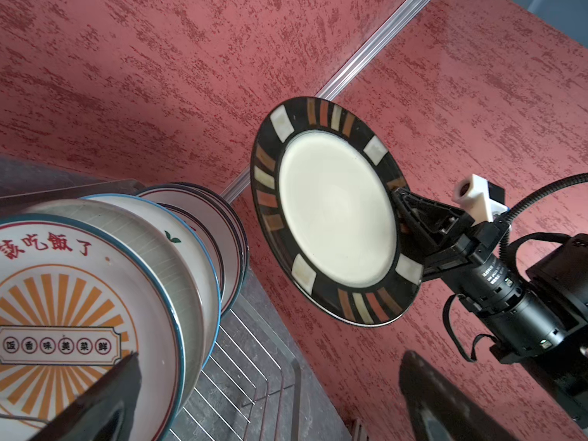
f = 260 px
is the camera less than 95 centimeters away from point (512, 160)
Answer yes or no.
Yes
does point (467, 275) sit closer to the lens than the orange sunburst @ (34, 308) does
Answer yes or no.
No
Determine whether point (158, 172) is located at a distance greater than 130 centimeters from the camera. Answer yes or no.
No
